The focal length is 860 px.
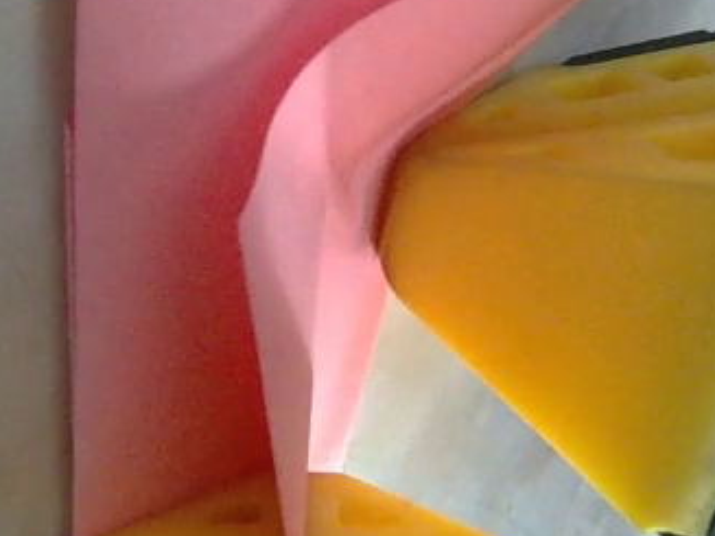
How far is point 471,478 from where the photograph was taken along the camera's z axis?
0.508 ft

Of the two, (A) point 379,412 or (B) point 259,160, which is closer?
(B) point 259,160

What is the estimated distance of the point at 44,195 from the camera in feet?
0.199

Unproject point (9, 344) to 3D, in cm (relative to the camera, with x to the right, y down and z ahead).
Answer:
(-2.6, 0.6, 6.3)

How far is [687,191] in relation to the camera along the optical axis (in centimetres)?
7.1

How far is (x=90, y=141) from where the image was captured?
0.061 meters

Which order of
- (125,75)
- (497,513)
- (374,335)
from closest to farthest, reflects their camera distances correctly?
(125,75)
(374,335)
(497,513)

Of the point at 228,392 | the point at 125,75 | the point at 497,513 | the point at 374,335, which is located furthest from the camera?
the point at 497,513

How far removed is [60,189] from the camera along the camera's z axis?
0.062 meters

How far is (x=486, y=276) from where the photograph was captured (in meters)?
0.085

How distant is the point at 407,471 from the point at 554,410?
53 millimetres

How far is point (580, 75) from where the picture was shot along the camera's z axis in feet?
0.367

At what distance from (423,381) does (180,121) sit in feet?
0.228

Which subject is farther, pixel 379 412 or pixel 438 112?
pixel 379 412

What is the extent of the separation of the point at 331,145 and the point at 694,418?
39 mm

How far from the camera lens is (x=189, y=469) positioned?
8.2 cm

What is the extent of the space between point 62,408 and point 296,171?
27 millimetres

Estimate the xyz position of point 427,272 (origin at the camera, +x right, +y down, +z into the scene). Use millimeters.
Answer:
(7, 0, 89)

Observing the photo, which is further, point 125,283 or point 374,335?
point 374,335

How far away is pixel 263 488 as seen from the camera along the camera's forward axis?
8.6 centimetres

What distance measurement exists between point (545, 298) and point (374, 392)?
39mm

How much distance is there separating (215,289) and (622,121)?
0.048 meters

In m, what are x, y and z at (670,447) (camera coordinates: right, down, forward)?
(0.026, 0.015, 0.076)
